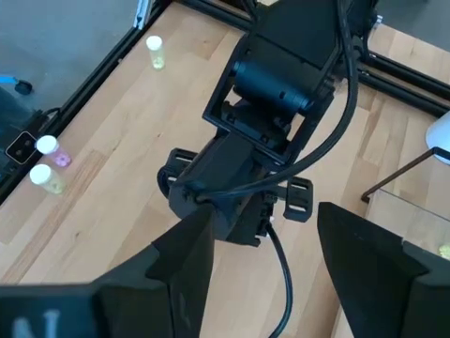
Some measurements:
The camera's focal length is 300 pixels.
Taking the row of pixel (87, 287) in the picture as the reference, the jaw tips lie above it.
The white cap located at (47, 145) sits 435 mm from the gripper's fingertips.
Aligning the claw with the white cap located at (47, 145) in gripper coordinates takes 290 mm left and 68 mm down.
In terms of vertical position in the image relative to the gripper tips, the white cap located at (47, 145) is further up.
